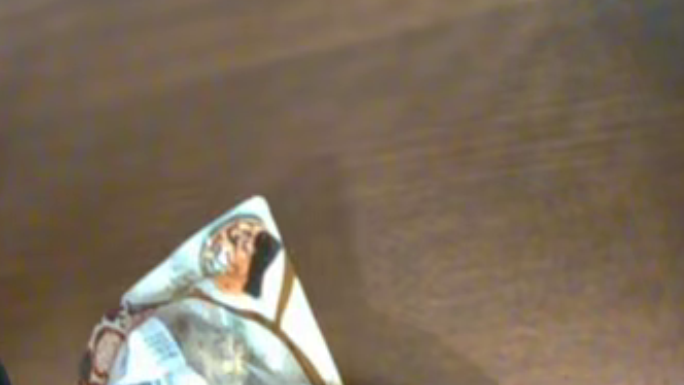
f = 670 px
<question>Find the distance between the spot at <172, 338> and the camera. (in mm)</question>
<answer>280 millimetres.</answer>
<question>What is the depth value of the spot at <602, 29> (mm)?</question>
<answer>344 millimetres.</answer>
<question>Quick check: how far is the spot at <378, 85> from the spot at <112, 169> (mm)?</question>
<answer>165 millimetres.</answer>
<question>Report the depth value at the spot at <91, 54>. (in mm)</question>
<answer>443 millimetres.</answer>
